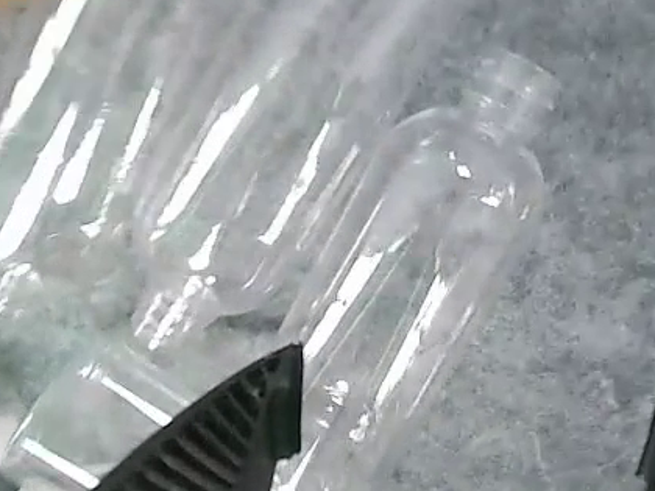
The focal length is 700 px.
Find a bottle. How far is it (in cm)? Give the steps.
Position in the image: (393, 300)
Opposite edges: (330, 238), (478, 319)
Apparent span = sqrt((478 - 330)^2 + (319 - 238)^2) = 169 px
Actual span ≈ 4.5 cm
Distance = focal length * actual span / apparent span = 700 * 4.5 / 169 = 18.6 cm
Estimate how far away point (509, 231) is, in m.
0.182
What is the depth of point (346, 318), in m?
0.192
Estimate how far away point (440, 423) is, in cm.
19.3
